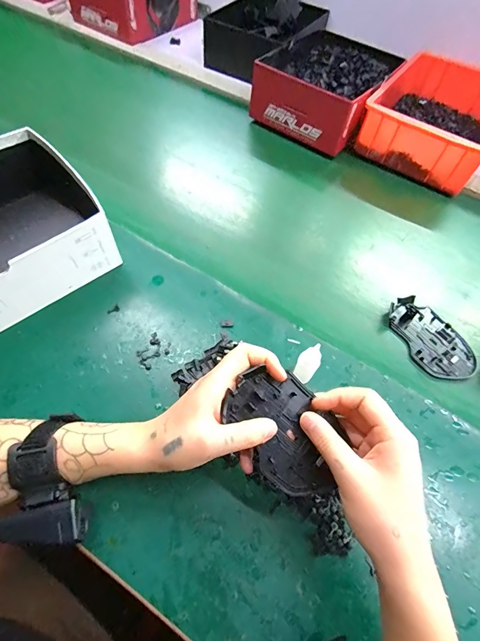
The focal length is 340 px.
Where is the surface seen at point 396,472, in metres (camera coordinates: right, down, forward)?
(0.108, 0.105, 0.238)

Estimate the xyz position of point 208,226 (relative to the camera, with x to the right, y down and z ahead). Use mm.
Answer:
(-47, -139, 511)

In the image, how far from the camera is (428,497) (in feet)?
1.086

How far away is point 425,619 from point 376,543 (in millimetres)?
45

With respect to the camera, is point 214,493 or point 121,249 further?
point 121,249

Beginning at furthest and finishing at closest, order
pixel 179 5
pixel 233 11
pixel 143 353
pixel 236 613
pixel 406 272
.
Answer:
pixel 179 5, pixel 233 11, pixel 406 272, pixel 143 353, pixel 236 613

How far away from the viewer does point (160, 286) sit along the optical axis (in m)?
0.436

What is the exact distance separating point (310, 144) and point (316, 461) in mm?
536

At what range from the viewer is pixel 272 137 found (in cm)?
63.0

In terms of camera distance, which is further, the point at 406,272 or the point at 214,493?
the point at 406,272

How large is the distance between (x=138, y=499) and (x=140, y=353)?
148 mm

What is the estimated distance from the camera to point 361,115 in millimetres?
567

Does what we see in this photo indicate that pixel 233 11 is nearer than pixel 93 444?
No

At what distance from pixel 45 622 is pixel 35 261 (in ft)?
1.258

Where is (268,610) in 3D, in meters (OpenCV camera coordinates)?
(0.024, 0.238, 0.283)

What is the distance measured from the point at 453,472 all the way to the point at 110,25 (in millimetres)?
1036

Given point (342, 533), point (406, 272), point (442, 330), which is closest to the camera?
point (342, 533)

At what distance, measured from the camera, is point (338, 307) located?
43.8 centimetres

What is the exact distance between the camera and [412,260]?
49.7cm

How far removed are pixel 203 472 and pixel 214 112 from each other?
643 millimetres

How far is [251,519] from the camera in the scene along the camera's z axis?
314 millimetres

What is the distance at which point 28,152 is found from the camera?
1.463 feet

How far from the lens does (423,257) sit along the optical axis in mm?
503
